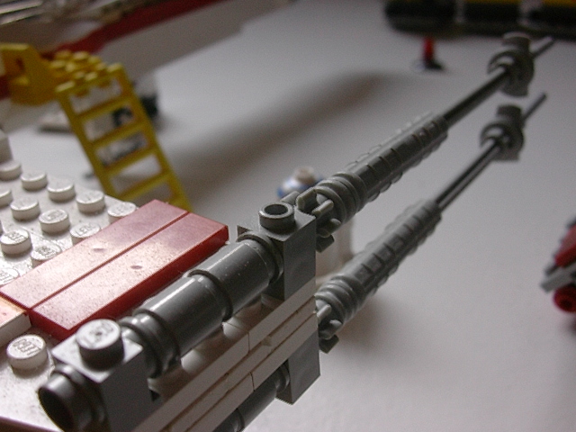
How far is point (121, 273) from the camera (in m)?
0.110
